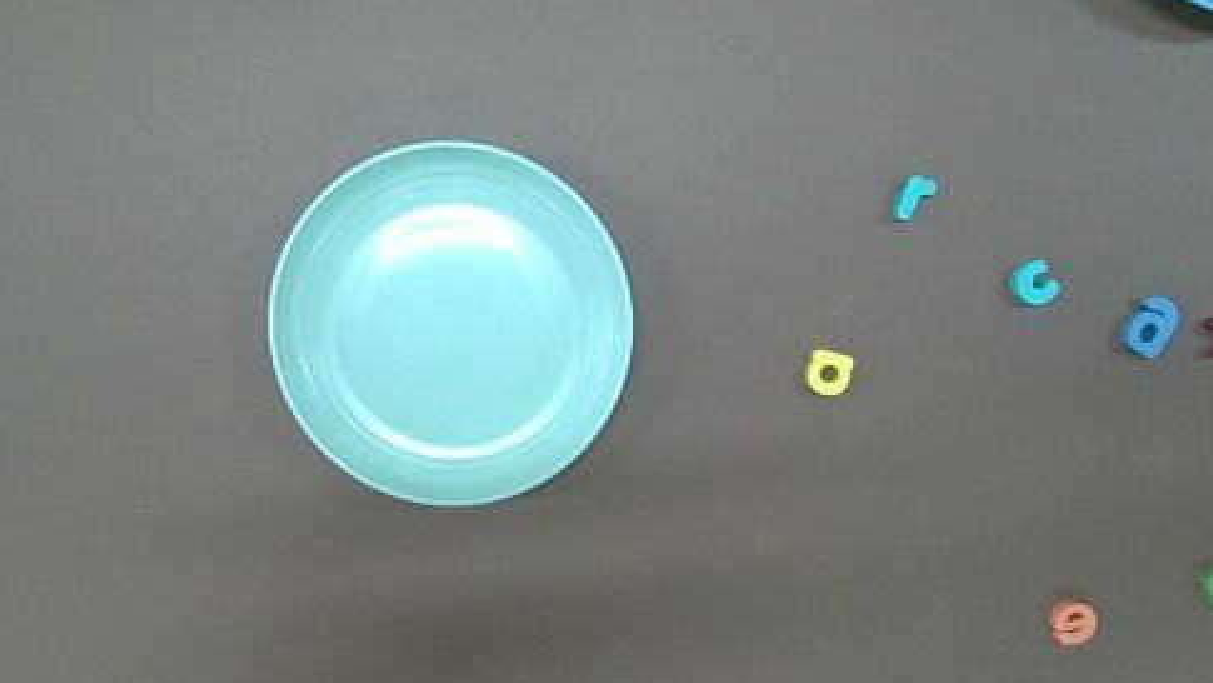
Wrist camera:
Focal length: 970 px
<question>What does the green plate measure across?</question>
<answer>Looks like 197 millimeters.</answer>
